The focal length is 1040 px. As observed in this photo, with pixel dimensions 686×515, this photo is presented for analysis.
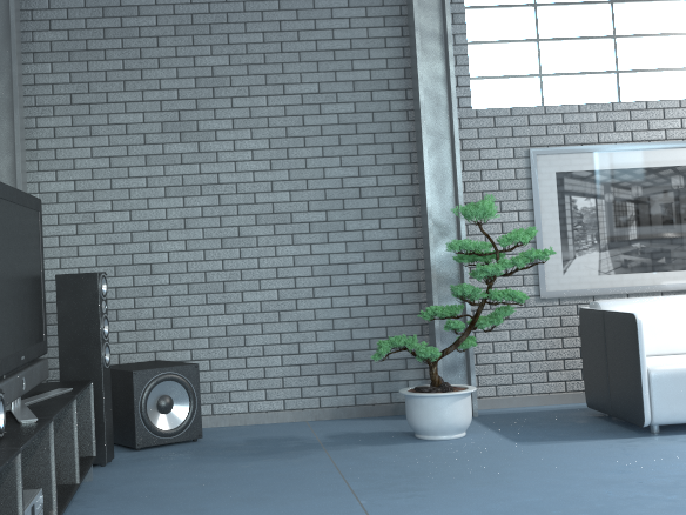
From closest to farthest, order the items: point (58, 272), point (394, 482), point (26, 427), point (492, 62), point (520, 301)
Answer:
point (26, 427) < point (394, 482) < point (520, 301) < point (58, 272) < point (492, 62)

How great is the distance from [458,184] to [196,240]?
1747 mm

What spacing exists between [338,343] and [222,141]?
1546 millimetres

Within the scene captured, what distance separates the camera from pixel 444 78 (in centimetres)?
684

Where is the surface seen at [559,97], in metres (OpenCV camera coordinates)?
(1.51, -1.13, 7.37)

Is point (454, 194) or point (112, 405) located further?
point (454, 194)

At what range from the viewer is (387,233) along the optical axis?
7000 mm

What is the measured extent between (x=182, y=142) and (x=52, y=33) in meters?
1.13

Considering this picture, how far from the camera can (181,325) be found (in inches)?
268

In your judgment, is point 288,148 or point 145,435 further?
point 288,148

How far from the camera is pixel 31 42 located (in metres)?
6.71

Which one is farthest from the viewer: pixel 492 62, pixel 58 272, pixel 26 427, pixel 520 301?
pixel 492 62

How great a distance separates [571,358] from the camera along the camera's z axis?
7.15 m

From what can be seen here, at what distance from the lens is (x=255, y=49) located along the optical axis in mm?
6903

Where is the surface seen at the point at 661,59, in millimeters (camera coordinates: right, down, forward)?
(2247, -1402, 7470)

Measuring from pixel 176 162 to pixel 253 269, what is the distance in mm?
871

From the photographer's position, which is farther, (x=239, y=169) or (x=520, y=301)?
(x=239, y=169)

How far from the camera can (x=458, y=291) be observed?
5.82 meters

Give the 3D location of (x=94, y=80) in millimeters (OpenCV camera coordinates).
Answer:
(-1645, -1170, 6760)

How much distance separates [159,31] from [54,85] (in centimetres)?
78

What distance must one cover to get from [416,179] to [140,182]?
184 centimetres

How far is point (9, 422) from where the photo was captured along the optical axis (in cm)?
384

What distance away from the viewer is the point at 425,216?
6.78m
